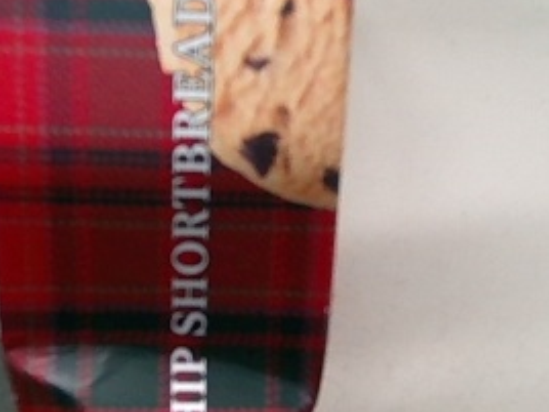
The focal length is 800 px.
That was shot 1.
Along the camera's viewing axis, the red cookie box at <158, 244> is 0.096 metres out.
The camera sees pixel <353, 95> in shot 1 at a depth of 0.202 metres.
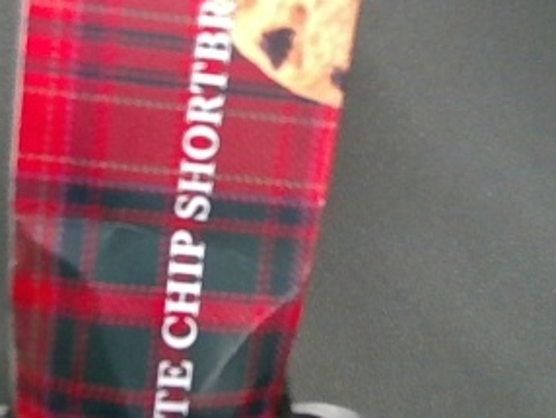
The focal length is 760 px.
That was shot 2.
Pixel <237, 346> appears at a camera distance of 0.102 metres.
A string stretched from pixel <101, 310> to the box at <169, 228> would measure 0.014 metres.
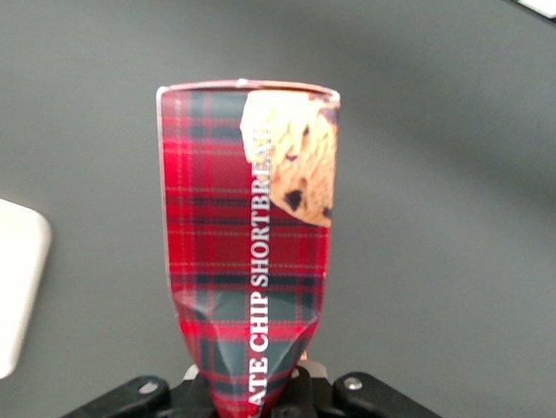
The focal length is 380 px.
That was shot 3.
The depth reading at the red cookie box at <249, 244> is 0.092 metres.
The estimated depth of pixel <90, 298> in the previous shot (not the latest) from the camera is 0.097 metres.
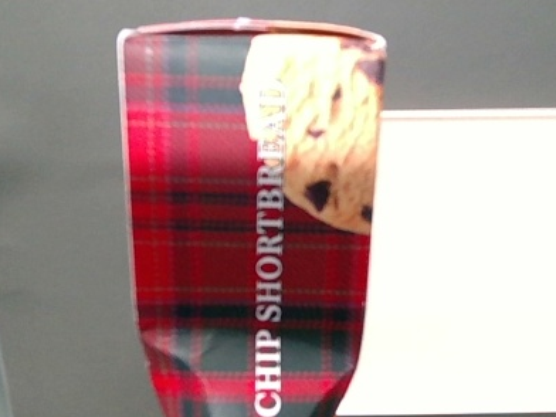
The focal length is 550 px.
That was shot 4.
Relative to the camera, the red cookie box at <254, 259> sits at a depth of 0.092 metres.
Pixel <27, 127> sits 0.471 metres from the camera.
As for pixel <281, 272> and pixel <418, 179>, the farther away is pixel <418, 179>.
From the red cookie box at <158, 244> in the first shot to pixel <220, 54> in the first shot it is 0.024 metres.
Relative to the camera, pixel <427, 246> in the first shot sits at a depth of 0.208 metres.
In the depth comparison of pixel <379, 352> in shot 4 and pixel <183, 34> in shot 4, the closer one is pixel <183, 34> in shot 4.
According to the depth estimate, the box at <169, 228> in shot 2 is 0.095 metres from the camera.
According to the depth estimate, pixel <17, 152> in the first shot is 0.092 metres from the camera.
